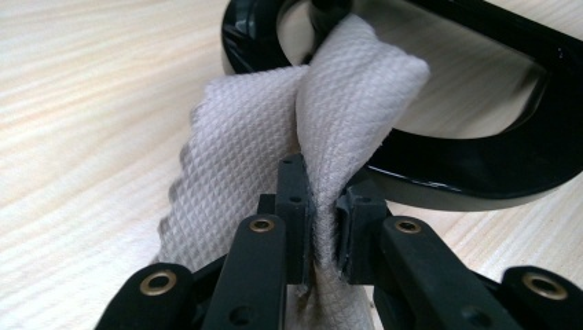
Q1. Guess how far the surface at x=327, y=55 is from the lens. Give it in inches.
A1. 3.9 in.

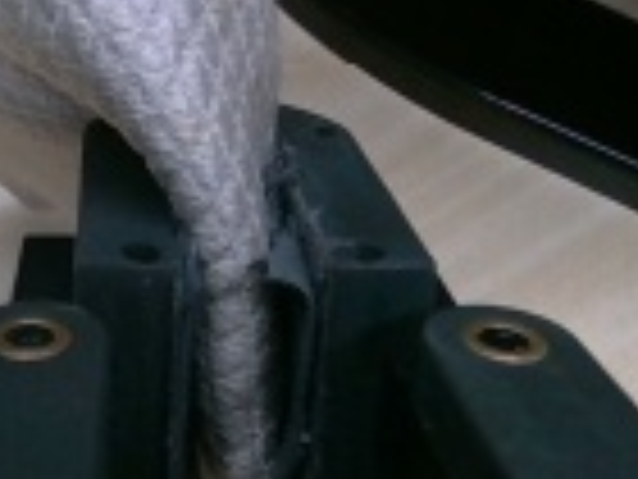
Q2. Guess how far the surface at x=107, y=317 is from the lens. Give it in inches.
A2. 3.1 in.

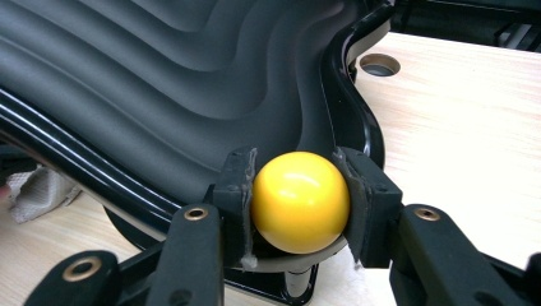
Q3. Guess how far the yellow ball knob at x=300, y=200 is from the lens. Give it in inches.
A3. 3.2 in.

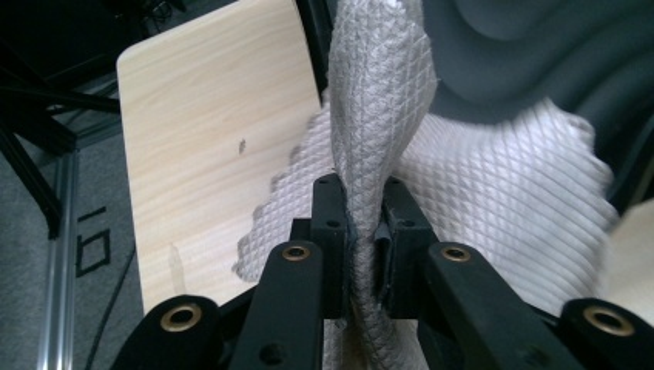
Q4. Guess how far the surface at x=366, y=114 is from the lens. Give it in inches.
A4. 3.3 in.

